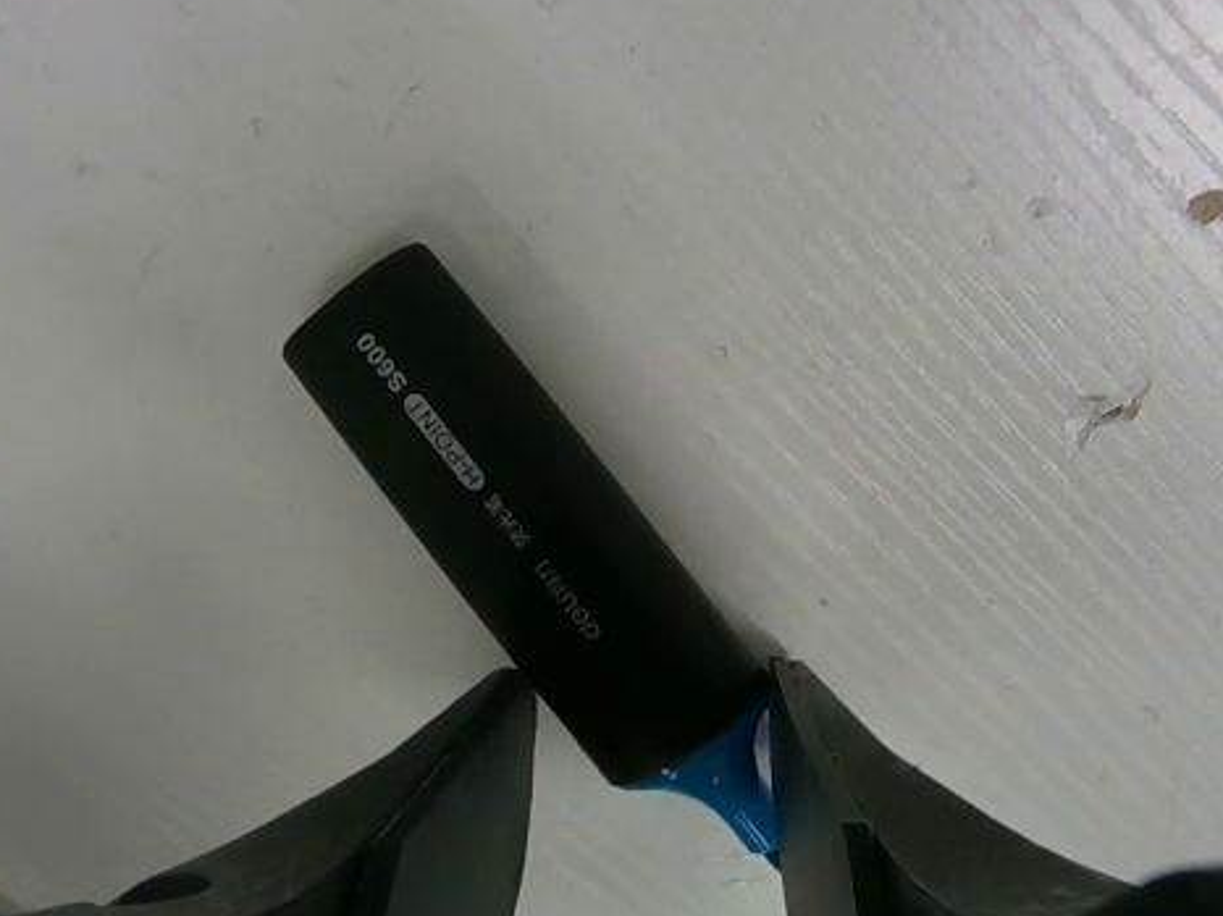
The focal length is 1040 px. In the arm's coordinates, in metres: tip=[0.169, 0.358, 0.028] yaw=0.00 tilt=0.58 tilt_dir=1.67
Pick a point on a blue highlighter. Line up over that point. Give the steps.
Blue highlighter: pixel (597, 612)
Where the gripper would land: (650, 687)
Gap right in the image: about -0.006 m
Gap up in the image: about 0.014 m
Image right, in the arm's axes = (cos(yaw), sin(yaw)) = (cos(0.00), sin(0.00)) = (1.000, 0.000)
Image up, in the arm's axes = (-sin(yaw), cos(yaw)) = (0.000, 1.000)
Move = gap right * image right + gap up * image up = -0.006 * (1.000, 0.000) + 0.014 * (0.000, 1.000) = (-0.006, 0.014) m
Target = tip + move = (0.169, 0.358) + (-0.006, 0.014) = (0.163, 0.372) m
Distance to move = sqrt((-0.006)^2 + 0.014^2) = 0.015 m
Lined up before the move (within 0.02 m)? 0.015 < 0.02, so yes
